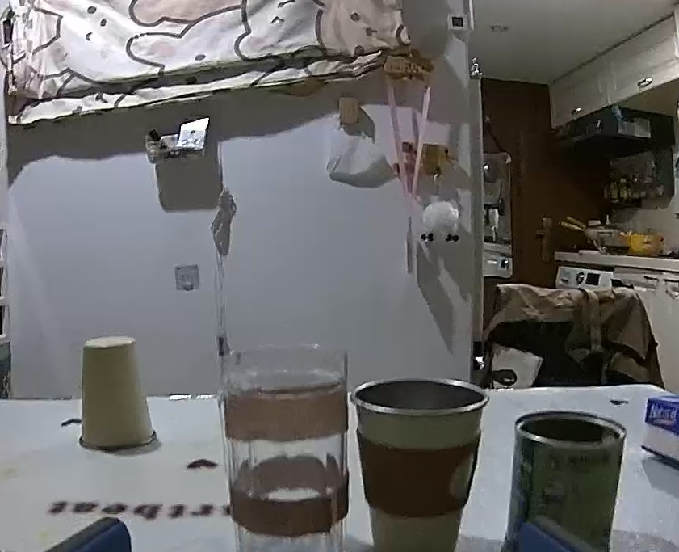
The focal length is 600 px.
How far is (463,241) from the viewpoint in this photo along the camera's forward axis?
1.345 meters

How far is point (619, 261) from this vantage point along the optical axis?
8.551 ft

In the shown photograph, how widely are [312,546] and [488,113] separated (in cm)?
340.4

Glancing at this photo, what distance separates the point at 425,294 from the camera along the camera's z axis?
1350mm

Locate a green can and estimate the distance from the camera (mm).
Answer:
(565, 478), 315 mm

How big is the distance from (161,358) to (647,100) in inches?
95.62

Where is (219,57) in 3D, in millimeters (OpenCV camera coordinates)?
(-262, -494, 1264)

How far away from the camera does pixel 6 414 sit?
66.1 centimetres

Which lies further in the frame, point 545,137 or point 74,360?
point 545,137

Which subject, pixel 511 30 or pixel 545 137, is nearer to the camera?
pixel 511 30

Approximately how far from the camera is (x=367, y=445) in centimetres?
33.5

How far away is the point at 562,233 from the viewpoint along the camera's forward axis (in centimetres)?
341.5

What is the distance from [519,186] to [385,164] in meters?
2.329

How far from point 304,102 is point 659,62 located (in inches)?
70.05

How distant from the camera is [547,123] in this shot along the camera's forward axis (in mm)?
3408

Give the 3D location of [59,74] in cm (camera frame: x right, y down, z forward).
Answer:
(-64.0, -49.1, 124.1)

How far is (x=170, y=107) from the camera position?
1.299m

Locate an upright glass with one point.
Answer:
(287, 459)

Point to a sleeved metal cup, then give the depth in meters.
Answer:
(419, 469), 0.320 meters

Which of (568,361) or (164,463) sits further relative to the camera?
(568,361)
